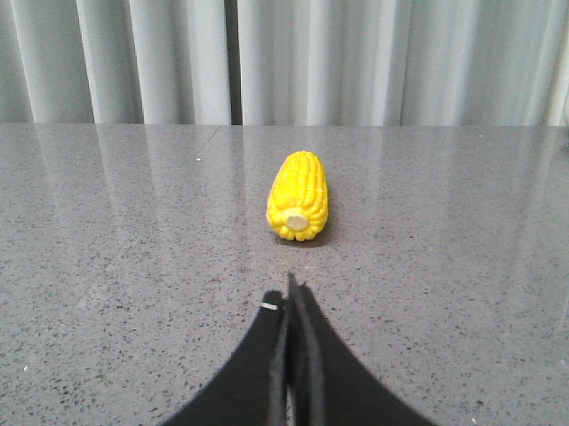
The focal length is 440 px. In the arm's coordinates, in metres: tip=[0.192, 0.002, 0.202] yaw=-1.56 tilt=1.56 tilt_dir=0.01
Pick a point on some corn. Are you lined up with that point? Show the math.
Corn: pixel (300, 196)
Where the gripper would land if it went straight down: below the image
Offset right in the image ≈ 0.007 m
Offset up in the image ≈ 0.228 m
Image right, in the arm's axes = (cos(yaw), sin(yaw)) = (cos(-1.56), sin(-1.56)) = (0.011, -1.000)
Image up, in the arm's axes = (-sin(yaw), cos(yaw)) = (1.000, 0.011)
Move = offset right · image right + offset up · image up = 0.007 · (0.011, -1.000) + 0.228 · (1.000, 0.011) = (0.228, -0.004) m
New position = tip + move = (0.192, 0.002) + (0.228, -0.004) = (0.420, -0.002) m
Length of the move = √(0.228² + (-0.004)²) = 0.228 m
Lined up (within 0.02 m)? 0.228 ≥ 0.02, so no
